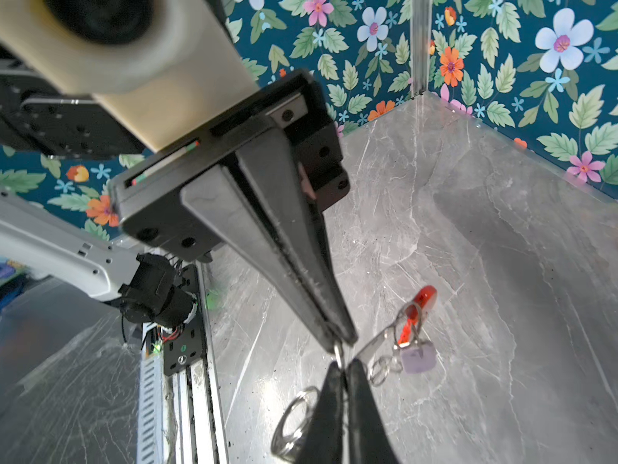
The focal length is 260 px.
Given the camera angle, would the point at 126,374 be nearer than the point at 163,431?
No

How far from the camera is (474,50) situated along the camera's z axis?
0.53 meters

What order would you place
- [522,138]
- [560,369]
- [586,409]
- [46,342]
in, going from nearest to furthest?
[586,409] < [560,369] < [522,138] < [46,342]

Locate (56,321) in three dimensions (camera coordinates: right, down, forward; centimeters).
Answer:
(-52.9, 17.6, 64.1)

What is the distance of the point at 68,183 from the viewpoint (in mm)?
643

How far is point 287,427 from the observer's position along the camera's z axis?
0.07m

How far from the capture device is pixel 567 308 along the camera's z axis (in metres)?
0.33

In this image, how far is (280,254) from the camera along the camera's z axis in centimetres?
9.8

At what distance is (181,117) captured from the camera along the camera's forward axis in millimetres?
110

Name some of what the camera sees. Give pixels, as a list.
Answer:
- pale lilac key [419,360]

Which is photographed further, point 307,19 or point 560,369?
point 307,19

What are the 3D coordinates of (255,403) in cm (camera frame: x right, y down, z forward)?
(-7.5, 23.9, 41.0)

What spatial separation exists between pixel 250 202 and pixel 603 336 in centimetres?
47.3

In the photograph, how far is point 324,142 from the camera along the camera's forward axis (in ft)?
0.45

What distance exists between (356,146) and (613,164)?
0.50 meters

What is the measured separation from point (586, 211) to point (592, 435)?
319 millimetres

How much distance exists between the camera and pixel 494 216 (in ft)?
1.42

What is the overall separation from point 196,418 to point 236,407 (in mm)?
65
